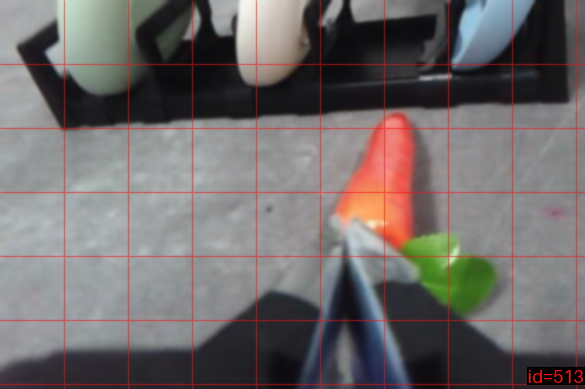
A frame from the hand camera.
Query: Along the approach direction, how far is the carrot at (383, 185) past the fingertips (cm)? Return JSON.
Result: {"value_cm": 14.7}
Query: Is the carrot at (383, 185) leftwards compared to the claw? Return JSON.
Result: {"value": false}
